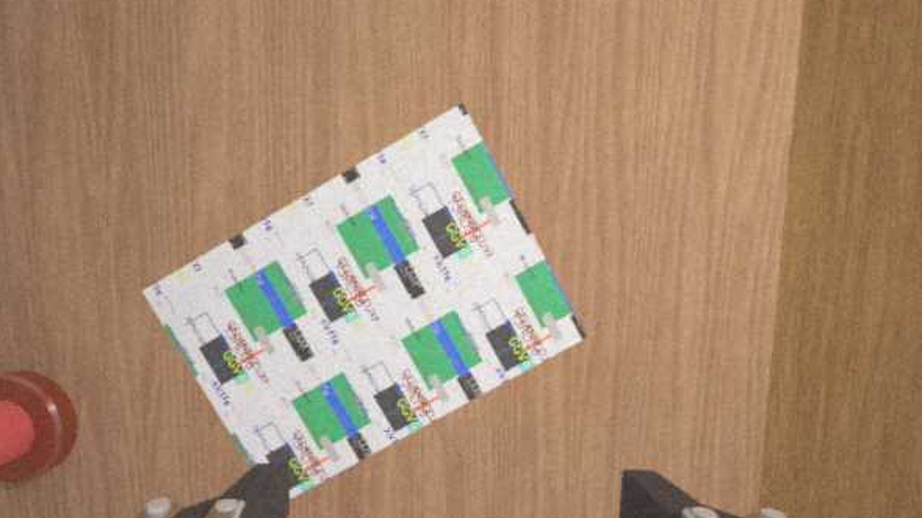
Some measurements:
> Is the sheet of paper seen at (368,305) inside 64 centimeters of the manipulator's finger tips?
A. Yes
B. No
A
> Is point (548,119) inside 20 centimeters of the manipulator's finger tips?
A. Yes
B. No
B
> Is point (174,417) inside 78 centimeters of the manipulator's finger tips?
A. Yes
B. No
A
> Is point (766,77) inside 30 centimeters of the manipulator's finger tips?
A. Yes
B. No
B
